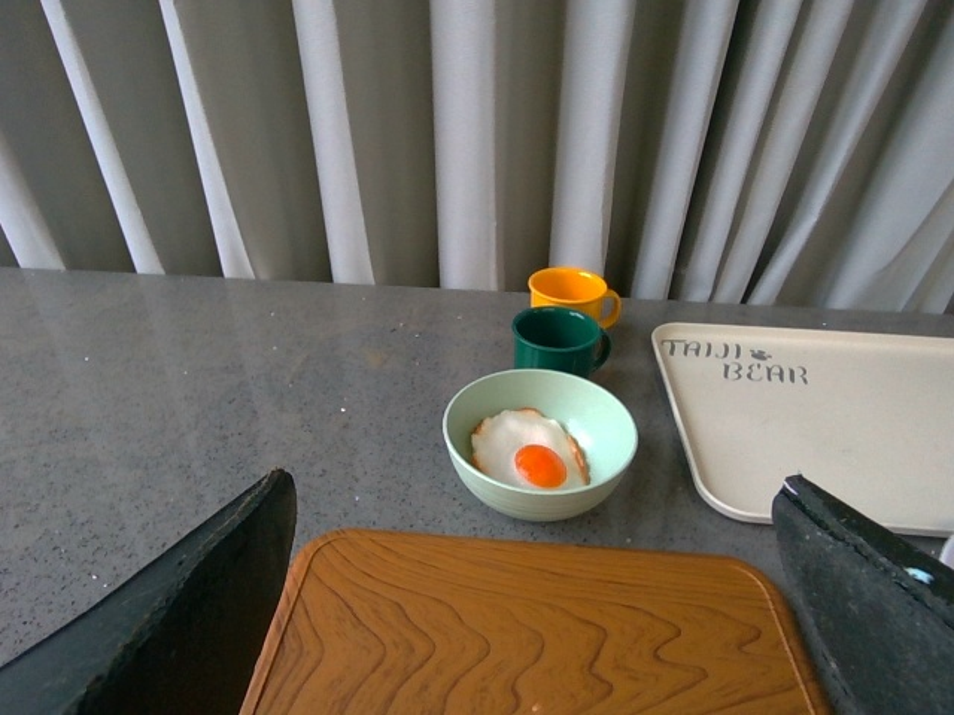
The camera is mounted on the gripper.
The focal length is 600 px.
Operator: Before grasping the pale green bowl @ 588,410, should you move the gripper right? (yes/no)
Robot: Yes.
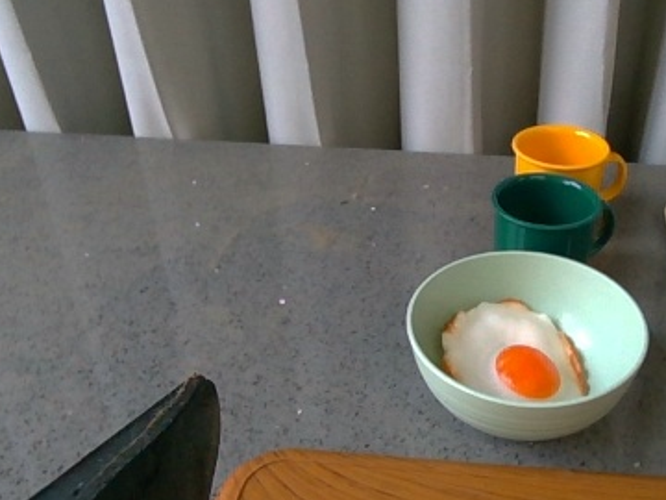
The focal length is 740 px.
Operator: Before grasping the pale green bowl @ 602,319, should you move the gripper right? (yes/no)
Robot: Yes.
